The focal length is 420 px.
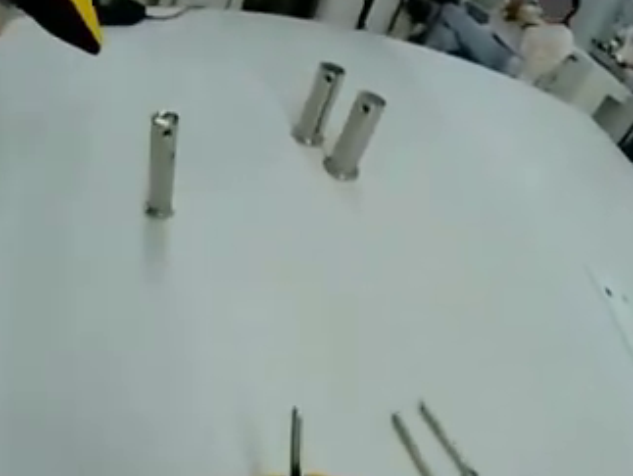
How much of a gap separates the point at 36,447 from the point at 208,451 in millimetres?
76

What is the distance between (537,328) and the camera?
0.27 metres

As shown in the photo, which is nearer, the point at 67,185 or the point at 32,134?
the point at 67,185

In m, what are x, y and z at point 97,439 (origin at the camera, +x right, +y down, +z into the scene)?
(-0.090, 0.081, 0.138)

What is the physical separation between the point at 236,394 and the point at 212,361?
0.02 m

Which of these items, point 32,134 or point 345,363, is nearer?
point 345,363

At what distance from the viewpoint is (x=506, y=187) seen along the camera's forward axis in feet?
1.27

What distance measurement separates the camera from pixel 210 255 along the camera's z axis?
0.22m

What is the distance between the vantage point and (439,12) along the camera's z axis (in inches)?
73.88

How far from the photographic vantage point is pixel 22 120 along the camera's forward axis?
0.25m

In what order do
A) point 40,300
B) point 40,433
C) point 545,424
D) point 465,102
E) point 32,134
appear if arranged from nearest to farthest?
point 40,433
point 40,300
point 545,424
point 32,134
point 465,102

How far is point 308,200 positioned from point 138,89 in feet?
0.59

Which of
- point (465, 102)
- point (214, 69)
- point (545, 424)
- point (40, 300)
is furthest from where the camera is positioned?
point (465, 102)

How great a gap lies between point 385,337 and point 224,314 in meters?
0.09

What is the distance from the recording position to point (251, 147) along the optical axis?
29.6cm

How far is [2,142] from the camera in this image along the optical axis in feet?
0.76

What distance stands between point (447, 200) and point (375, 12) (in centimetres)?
197.6

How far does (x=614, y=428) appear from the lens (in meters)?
0.23

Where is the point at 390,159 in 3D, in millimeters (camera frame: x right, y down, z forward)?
(63, -67, 342)

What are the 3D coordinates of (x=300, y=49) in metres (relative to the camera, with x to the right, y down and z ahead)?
(-0.015, -0.223, 0.454)

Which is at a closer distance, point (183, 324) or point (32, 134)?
point (183, 324)

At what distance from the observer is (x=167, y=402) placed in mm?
160

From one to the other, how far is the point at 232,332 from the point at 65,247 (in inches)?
4.04
